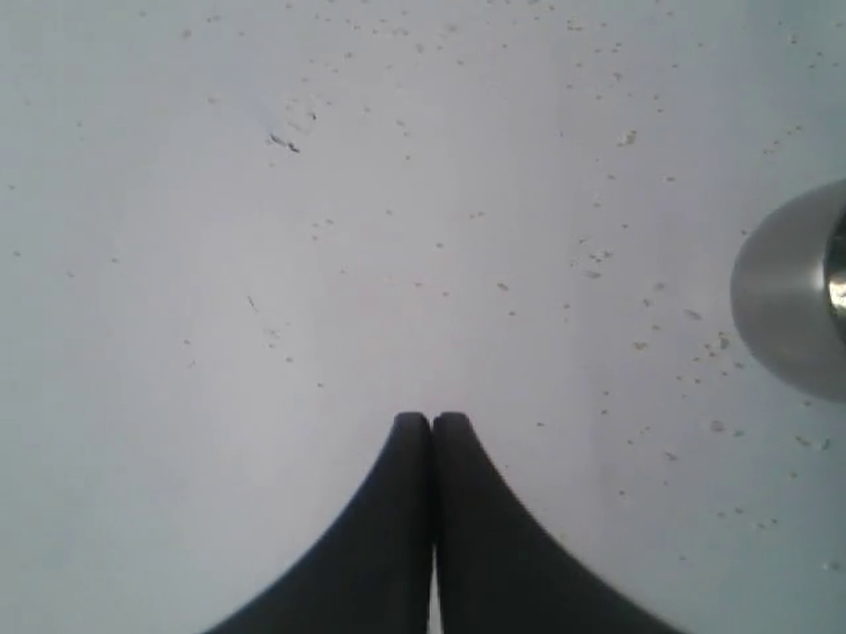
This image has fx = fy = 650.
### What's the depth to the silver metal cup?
It's about 19.6 centimetres away.

